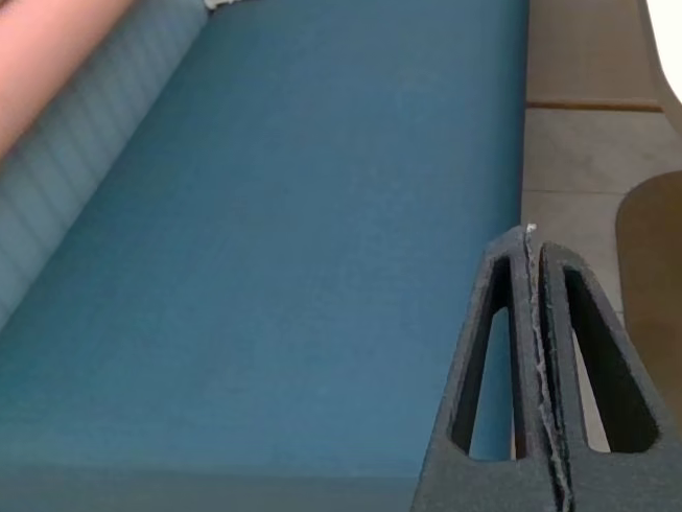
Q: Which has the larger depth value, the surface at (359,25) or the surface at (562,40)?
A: surface at (562,40)
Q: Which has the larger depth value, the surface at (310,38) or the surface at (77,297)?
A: surface at (310,38)
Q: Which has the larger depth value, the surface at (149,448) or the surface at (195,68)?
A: surface at (195,68)
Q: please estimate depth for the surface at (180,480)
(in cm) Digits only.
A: 59
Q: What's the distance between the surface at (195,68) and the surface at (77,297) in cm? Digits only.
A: 44
